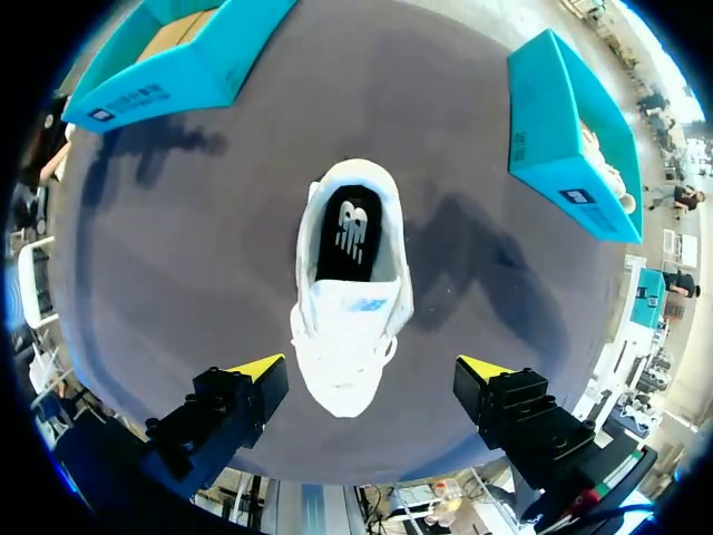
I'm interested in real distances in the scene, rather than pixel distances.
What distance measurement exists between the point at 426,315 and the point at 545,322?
0.902 feet

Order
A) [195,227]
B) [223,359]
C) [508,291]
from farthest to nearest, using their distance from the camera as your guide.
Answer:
[508,291] > [223,359] > [195,227]

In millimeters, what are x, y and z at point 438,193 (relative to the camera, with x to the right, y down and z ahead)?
(84, -103, 278)

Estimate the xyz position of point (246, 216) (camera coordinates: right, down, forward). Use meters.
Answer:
(-0.147, -0.067, 0.241)

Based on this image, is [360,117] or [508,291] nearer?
[360,117]

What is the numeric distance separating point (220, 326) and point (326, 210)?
0.205 meters

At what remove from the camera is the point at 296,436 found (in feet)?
0.992

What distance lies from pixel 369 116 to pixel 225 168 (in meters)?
0.189

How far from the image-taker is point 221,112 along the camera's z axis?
205 mm

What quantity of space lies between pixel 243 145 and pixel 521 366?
1.909 ft

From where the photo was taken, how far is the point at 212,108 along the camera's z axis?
20.0 centimetres

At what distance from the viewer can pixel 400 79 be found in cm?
24.0

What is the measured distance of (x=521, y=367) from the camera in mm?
369

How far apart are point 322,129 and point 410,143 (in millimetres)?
110

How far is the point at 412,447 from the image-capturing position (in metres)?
0.351

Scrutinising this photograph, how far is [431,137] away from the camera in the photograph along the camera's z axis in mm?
263

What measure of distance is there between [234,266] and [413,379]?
28.9 cm

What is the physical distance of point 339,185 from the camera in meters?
0.161

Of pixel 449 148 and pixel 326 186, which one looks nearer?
pixel 326 186

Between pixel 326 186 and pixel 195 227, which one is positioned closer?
pixel 326 186

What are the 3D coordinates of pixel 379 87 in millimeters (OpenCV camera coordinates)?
(9, -247, 238)

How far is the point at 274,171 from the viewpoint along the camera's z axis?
0.780ft

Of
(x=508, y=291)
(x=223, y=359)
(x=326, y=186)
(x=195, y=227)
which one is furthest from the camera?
(x=508, y=291)
